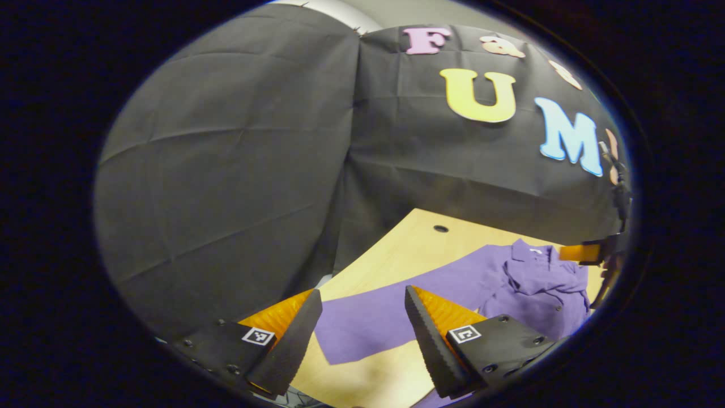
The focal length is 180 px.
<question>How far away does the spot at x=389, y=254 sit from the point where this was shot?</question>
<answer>44.4cm</answer>
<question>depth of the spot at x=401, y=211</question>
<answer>91.3cm</answer>
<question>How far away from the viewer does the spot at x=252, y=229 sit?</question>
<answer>60.2cm</answer>
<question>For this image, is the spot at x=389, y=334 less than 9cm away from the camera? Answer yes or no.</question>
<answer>no</answer>
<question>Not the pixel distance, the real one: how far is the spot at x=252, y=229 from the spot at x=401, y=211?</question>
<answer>70.1cm</answer>
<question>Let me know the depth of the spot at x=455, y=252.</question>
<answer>45.7cm</answer>
